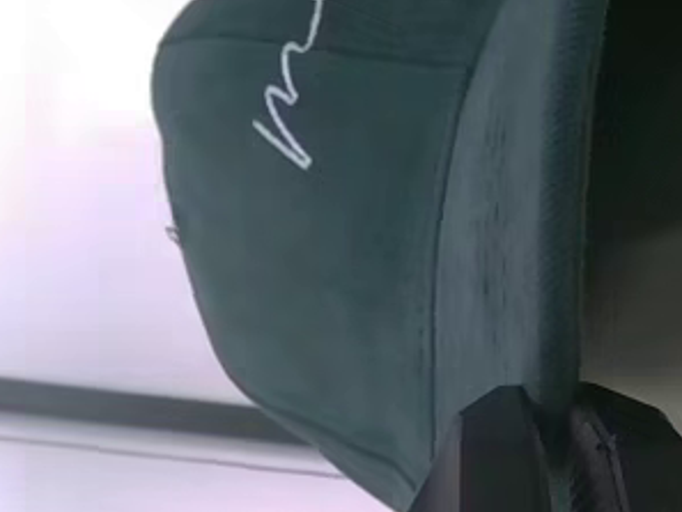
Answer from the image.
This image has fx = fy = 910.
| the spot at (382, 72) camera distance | 18.6 cm |
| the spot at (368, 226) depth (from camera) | 18.7 cm |
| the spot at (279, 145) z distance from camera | 20.7 cm |
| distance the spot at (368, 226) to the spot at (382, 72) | 3.1 cm |
